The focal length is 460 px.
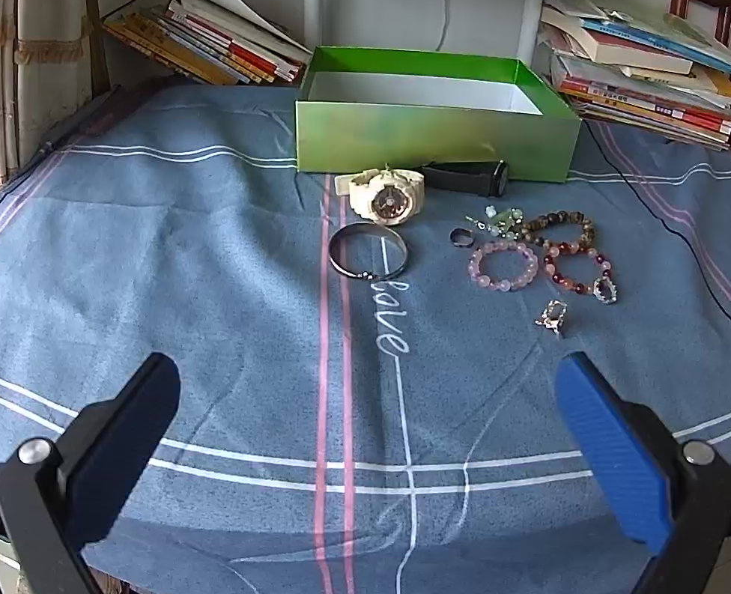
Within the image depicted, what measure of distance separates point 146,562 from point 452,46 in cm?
79.5

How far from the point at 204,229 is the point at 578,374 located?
0.321m

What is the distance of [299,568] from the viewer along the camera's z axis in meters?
0.201

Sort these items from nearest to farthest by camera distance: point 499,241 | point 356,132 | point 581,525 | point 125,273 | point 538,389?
point 581,525, point 538,389, point 125,273, point 499,241, point 356,132

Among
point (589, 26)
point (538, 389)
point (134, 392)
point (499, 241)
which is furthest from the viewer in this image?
point (589, 26)

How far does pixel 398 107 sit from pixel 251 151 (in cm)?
16.9

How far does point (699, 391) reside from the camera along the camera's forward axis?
0.253 meters

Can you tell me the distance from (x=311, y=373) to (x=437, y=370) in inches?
2.90

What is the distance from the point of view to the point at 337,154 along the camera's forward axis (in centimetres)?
40.7

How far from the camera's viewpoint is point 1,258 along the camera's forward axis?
308mm

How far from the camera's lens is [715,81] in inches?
19.06

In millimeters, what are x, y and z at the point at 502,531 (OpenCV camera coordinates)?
(67, 119, 201)

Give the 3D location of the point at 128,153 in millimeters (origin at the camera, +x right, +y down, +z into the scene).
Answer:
(-261, -149, 440)

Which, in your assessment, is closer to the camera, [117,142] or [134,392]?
[134,392]

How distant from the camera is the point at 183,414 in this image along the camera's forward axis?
0.778ft

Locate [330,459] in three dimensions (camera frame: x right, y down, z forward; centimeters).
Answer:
(-1.8, 8.4, 22.7)

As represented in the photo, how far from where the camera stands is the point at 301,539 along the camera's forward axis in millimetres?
199

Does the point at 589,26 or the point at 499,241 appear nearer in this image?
the point at 499,241

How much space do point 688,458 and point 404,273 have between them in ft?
0.882

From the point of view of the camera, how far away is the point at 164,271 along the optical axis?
31.7 cm

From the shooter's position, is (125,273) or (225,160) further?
(225,160)

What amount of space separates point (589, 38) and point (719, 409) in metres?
0.460

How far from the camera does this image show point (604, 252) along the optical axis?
1.168ft
